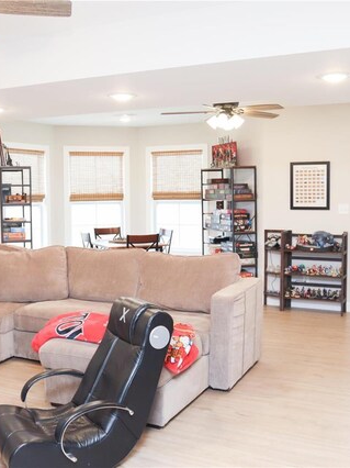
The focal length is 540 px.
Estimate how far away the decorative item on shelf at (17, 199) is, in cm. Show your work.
Opposite edges: (4, 198), (30, 198)
Actual size ≈ 31.3 cm
Size in the image = 30 - 4 = 26 px
Distance = focal length × actual size / size in the image = 540 × 31.3 / 26 = 650.1 cm
